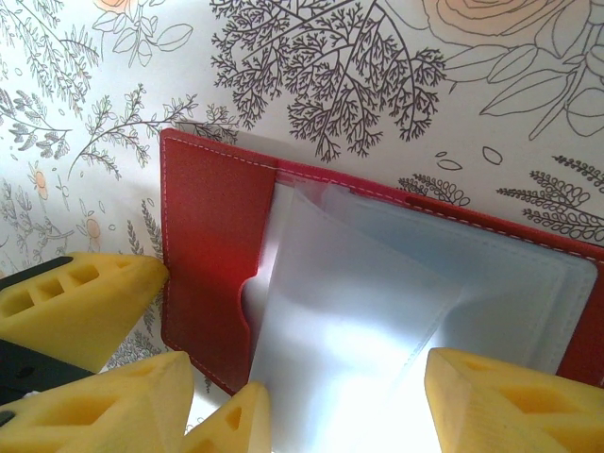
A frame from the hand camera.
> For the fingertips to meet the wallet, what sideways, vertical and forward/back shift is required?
Right: 0.002m, up: 0.011m, forward: 0.026m.
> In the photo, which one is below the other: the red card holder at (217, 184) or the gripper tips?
The gripper tips.
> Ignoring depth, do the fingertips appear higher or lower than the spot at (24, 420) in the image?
Higher.
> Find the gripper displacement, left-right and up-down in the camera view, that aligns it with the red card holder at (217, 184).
Left: 0.033m, up: 0.028m.
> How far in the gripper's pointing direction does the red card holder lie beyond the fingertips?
0.061m.
